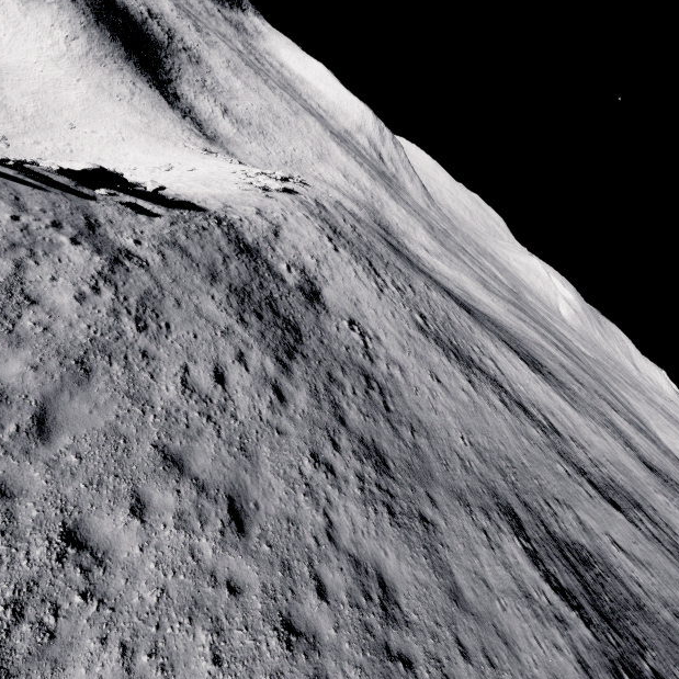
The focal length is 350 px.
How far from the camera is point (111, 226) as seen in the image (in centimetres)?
1289

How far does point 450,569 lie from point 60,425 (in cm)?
1057

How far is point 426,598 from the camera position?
896 centimetres

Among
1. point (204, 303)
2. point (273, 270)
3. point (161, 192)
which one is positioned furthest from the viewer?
point (161, 192)

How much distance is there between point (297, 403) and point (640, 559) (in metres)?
21.4

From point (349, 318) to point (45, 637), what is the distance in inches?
621

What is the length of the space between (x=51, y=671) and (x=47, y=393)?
457 cm

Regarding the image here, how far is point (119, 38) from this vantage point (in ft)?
216

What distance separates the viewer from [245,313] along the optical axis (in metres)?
13.3

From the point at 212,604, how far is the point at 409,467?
26.5 feet

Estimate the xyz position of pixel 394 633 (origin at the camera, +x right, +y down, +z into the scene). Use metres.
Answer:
(1.21, 6.49, 7.78)

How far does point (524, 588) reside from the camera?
454 inches

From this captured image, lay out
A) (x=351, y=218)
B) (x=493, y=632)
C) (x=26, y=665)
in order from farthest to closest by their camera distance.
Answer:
(x=351, y=218), (x=493, y=632), (x=26, y=665)

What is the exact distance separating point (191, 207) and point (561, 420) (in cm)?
3429

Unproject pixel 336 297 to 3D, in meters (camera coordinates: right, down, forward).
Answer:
(-0.20, -2.39, 19.90)

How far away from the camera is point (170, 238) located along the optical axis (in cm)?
1405

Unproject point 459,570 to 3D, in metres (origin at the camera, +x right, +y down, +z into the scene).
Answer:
(3.55, 6.87, 10.45)

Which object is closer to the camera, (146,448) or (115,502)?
(115,502)

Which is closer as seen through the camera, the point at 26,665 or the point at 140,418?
the point at 26,665

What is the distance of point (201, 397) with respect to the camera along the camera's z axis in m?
9.29

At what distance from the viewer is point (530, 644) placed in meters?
9.88

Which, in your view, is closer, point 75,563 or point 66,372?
point 75,563

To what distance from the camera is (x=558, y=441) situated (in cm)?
2668
